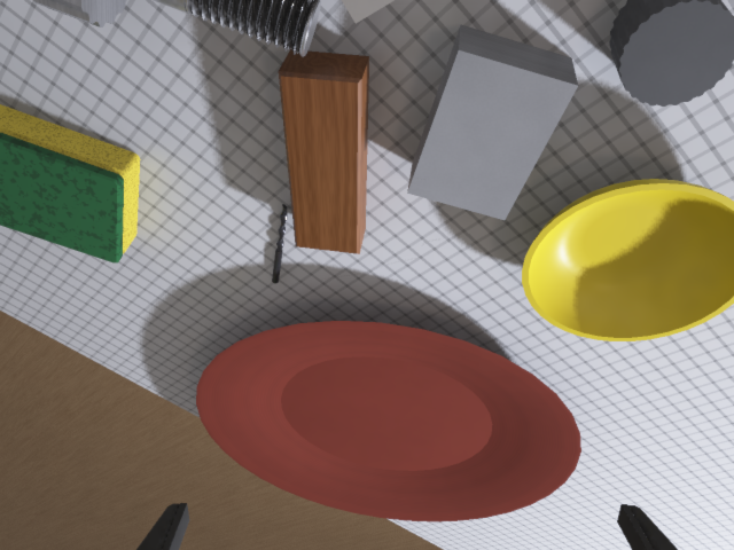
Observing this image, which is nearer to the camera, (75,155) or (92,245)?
(75,155)

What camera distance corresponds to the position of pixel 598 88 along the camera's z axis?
0.710 feet

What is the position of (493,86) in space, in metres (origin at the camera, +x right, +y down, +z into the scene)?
(0.045, -0.067, 0.199)

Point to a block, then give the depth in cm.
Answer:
(490, 122), 20.9 cm

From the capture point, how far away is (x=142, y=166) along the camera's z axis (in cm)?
27.8

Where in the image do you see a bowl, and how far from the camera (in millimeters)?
(634,261), 269 millimeters

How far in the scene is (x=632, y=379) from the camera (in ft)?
1.11

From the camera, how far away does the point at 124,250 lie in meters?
0.30

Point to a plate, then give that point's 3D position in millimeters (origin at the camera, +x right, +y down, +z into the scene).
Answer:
(388, 421), at (15, 106, 407)

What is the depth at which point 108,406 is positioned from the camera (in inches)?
78.37

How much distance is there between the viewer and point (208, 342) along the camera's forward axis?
1.237ft

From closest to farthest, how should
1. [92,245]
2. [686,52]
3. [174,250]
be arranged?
[686,52]
[92,245]
[174,250]

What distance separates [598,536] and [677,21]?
0.47m

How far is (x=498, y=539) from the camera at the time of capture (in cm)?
54.1

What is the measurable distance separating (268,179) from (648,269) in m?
0.19

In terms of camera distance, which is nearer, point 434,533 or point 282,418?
point 282,418

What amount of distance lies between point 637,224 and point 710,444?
0.693ft

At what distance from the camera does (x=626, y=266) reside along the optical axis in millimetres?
271

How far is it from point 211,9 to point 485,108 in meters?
0.10

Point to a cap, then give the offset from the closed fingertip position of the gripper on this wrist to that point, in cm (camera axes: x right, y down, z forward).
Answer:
[672,48], offset (9.1, -12.4, 6.0)

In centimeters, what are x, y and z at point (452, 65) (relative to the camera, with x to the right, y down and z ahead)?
(3.0, -7.4, 19.7)

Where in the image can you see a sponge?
[67,186]
